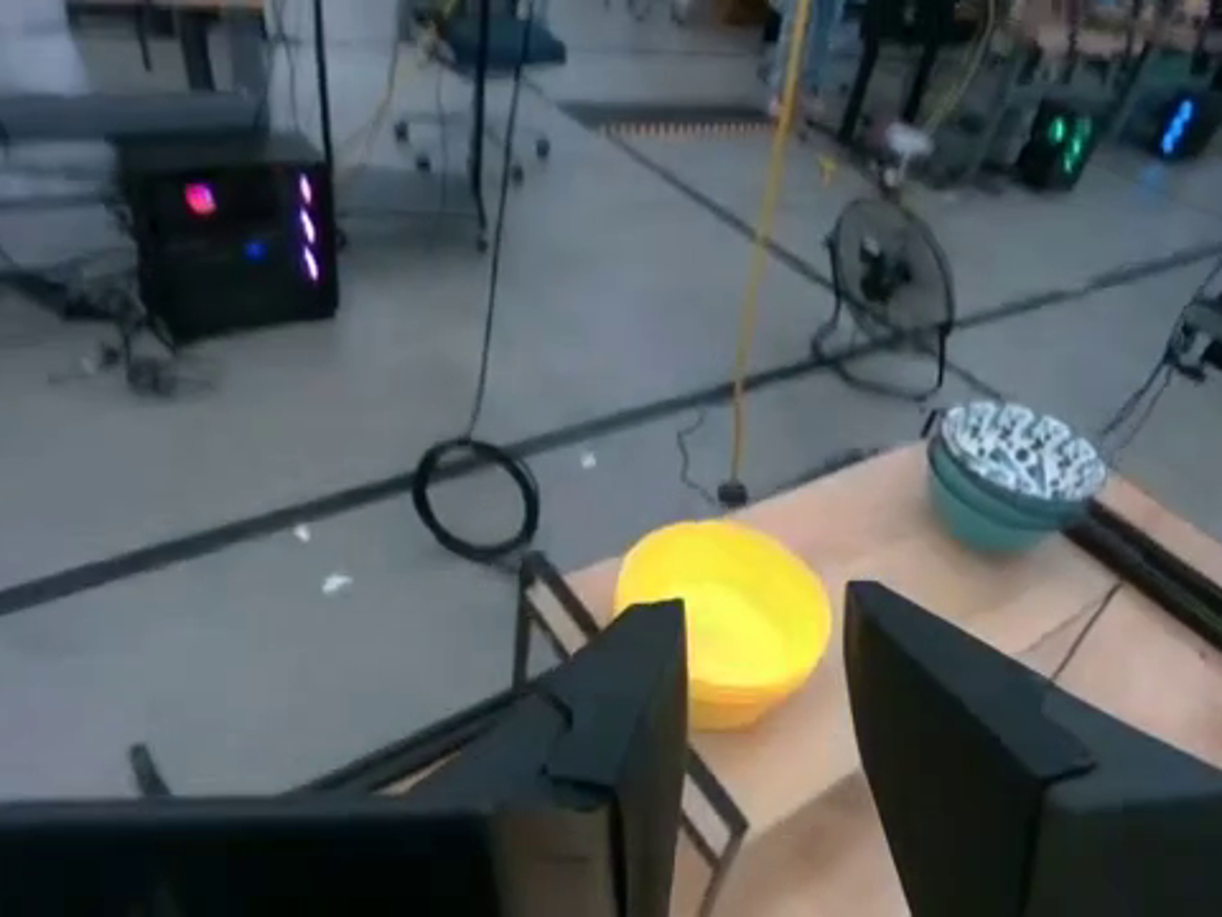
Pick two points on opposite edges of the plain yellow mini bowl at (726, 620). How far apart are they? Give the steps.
True span ≈ 12.3 cm
Edge pixels: (668, 525), (788, 700)
Span in the image = √((788 - 668)² + (700 - 525)²) = 212 px
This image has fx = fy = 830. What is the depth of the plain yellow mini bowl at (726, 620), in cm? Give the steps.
Distance from the camera = focal length × true span / span in the image = 830 × 12.3 / 212 = 48.2 cm
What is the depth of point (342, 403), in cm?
207.6
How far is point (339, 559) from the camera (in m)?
1.69
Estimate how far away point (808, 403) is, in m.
2.46
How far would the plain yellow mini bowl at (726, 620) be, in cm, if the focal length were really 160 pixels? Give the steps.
Distance from the camera = focal length × true span / span in the image = 160 × 12.3 / 212 = 9.3 cm
